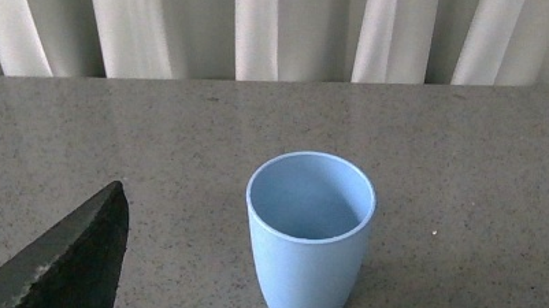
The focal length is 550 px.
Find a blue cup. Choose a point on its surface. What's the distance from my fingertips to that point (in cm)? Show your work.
Where the fingertips would meet: at (347, 202), depth ≈ 10.2 cm
Blue cup: at (310, 201), depth ≈ 38.8 cm
Ahead = object depth - fingertip depth = 38.8 - 10.2 = 28.6 cm
Right of the fingertips ≈ -0.1 cm
Down from the fingertips ≈ 5.9 cm
Distance = √(ahead² + right² + down²) = √(28.6² + (-0.1)² + 5.9²) = 29.2 cm
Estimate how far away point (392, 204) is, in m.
0.483
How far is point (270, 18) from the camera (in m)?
0.605
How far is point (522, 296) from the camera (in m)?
0.405
